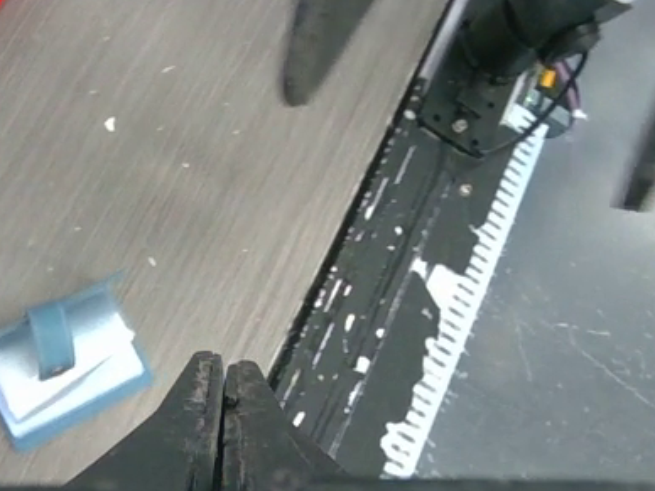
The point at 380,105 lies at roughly 24.6 inches from the camera.
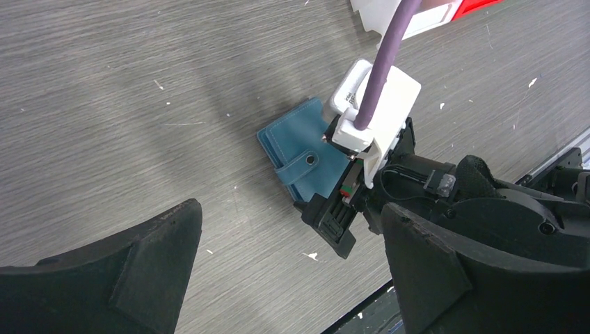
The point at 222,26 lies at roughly 11.3 inches from the camera.
